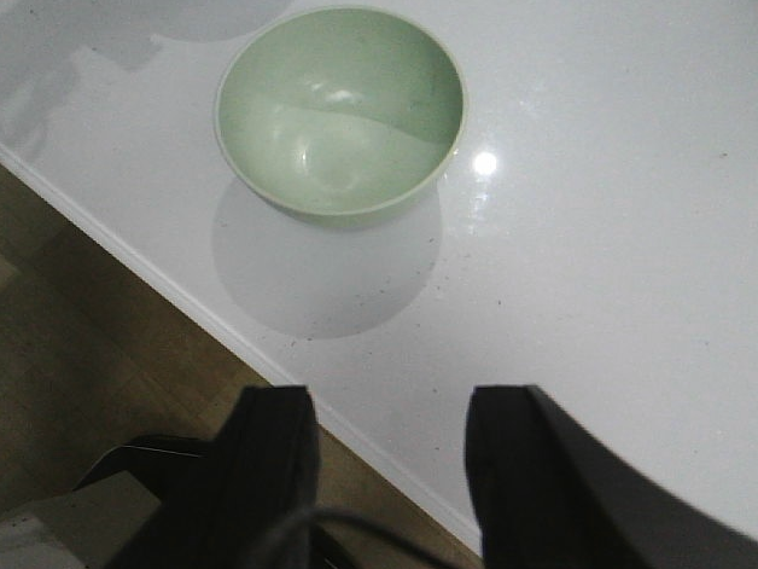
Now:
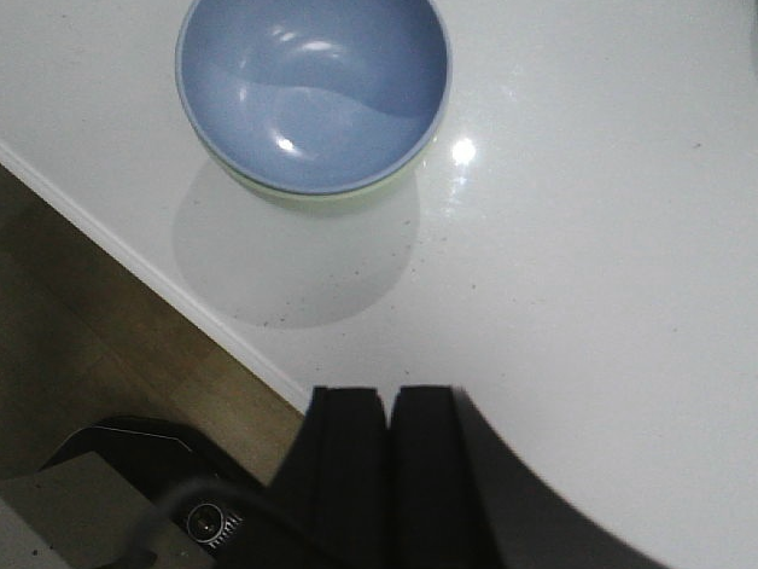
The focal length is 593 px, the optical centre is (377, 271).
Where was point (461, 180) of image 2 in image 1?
[484, 197]
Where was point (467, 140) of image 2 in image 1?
[489, 156]
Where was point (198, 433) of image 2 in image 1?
hidden
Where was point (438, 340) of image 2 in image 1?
[465, 356]
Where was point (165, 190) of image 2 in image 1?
[194, 214]
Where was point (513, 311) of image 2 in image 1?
[540, 326]
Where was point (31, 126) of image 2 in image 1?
[65, 156]
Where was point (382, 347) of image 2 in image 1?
[408, 365]
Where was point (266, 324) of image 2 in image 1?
[293, 344]
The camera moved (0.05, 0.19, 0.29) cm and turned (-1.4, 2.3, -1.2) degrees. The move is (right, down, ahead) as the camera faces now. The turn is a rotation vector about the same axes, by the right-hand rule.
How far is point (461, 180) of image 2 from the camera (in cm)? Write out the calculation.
Same point in image 1: (484, 197)
Lens distortion: small
With the camera's turn undone = (484, 197) rotated by (1.4, -2.3, 1.2) degrees = (462, 185)
Disparity in y = 185 - 180 = 5 px, too small to triangulate
Depth by eye: about 35.8 cm
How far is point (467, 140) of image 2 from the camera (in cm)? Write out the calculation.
Same point in image 1: (489, 156)
Lens distortion: small
With the camera's turn undone = (489, 156) rotated by (1.4, -2.3, 1.2) degrees = (468, 144)
Disparity in y = 144 - 140 = 4 px, too small to triangulate
Depth by eye: about 36.8 cm
